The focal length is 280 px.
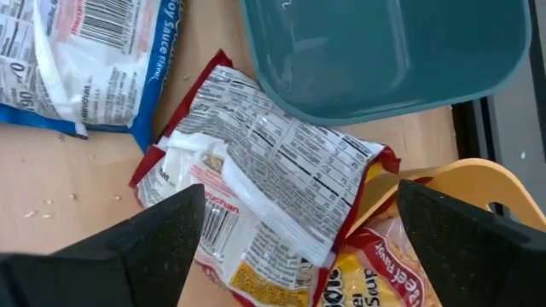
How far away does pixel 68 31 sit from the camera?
151 mm

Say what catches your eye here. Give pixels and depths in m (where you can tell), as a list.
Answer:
- teal bin [384, 51]: 0.218 m
- orange bin [486, 184]: 0.162 m
- red-maroon noodle packet [282, 162]: 0.142 m
- orange-yellow packet [375, 277]

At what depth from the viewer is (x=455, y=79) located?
172 millimetres

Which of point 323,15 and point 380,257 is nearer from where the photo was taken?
point 380,257

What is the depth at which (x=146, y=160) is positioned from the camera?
0.160 meters

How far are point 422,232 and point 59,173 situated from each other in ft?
0.687

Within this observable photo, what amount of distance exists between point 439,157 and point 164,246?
0.757 ft

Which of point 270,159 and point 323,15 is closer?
point 270,159

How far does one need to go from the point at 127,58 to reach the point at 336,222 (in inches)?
5.86

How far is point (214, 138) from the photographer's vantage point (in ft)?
0.484

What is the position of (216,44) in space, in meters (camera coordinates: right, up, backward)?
(-0.040, 0.077, -0.195)

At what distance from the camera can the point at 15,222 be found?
0.176 metres

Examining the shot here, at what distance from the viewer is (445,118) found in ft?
0.755

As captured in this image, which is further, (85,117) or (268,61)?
(268,61)

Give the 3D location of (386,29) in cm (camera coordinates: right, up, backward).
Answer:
(9.0, 9.9, -21.9)

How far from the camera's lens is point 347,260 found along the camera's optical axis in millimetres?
157

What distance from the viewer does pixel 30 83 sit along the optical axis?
0.151 m

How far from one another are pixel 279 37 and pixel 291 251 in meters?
0.149
